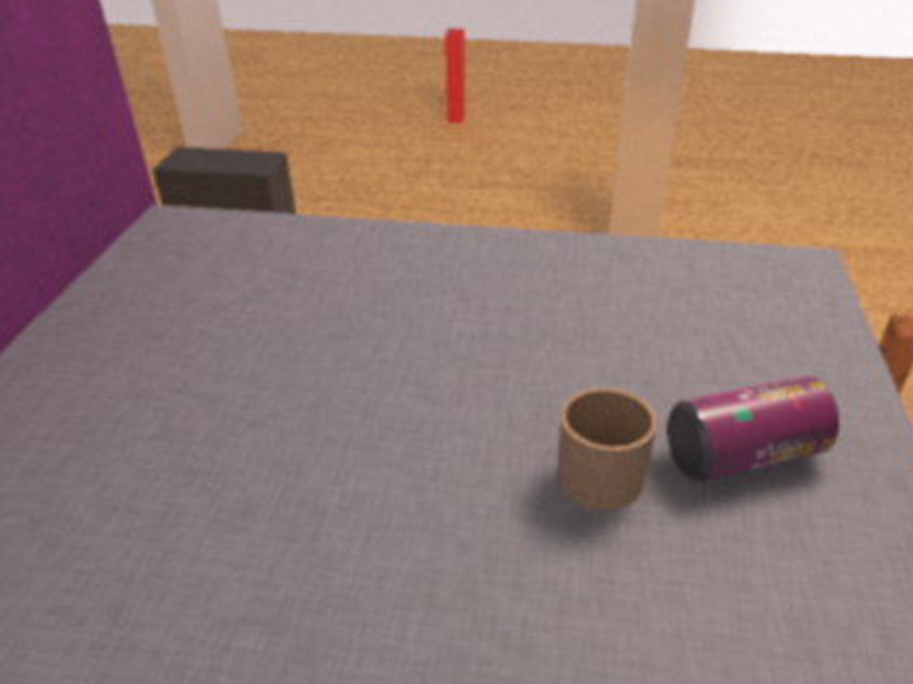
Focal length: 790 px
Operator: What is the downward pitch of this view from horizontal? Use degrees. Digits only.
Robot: 35
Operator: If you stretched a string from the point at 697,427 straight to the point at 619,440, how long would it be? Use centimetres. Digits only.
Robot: 7.2
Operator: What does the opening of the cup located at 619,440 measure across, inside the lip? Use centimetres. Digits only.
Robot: 6.6
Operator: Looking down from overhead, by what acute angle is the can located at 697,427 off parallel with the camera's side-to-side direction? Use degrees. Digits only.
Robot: 15
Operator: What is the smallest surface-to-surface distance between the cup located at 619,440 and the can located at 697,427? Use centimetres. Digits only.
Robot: 2.8
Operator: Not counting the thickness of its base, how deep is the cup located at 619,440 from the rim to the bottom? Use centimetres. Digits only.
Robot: 5.9
